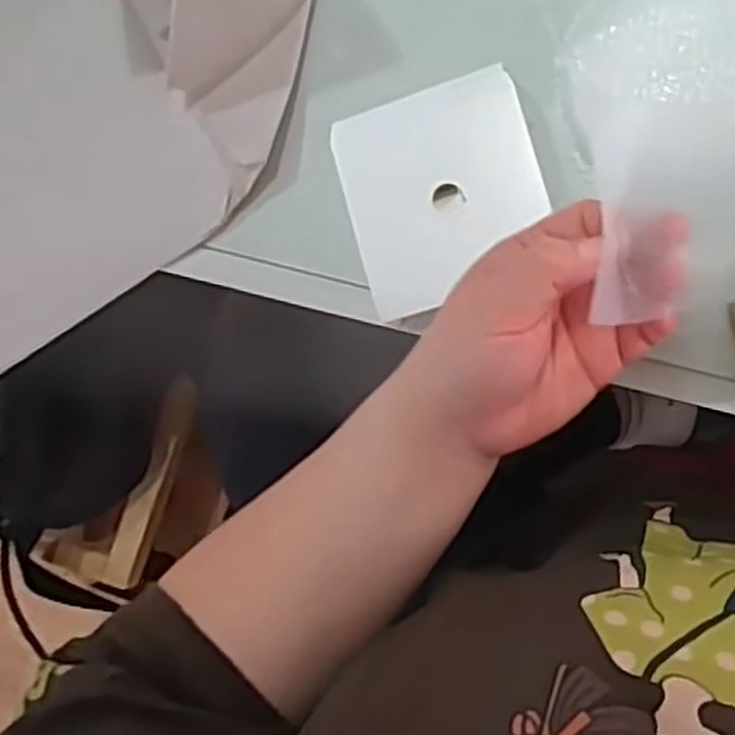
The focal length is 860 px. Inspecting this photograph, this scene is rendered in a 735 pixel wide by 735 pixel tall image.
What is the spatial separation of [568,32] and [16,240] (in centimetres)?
32.2

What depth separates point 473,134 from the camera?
1.391 ft

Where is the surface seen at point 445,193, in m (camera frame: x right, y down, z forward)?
(0.042, -0.088, 0.428)

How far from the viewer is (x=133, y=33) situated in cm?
49.5

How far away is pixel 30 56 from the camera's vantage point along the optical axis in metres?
0.526

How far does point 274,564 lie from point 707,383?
0.211m

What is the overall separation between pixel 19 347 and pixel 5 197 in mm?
84

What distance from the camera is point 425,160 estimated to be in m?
0.430

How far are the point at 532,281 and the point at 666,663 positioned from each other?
0.144 metres

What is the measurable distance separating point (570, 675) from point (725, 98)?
0.270 meters

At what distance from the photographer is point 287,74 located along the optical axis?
1.547ft

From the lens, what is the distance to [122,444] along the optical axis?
0.673 metres

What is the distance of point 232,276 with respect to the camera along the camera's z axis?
1.573 ft

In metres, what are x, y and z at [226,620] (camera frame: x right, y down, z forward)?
(-0.052, 0.102, 0.384)

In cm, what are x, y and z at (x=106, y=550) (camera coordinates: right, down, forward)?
(-18.2, 13.3, 72.0)

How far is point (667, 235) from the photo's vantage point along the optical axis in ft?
1.023

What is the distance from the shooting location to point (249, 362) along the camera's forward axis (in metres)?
0.615

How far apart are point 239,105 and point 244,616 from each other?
0.848 feet
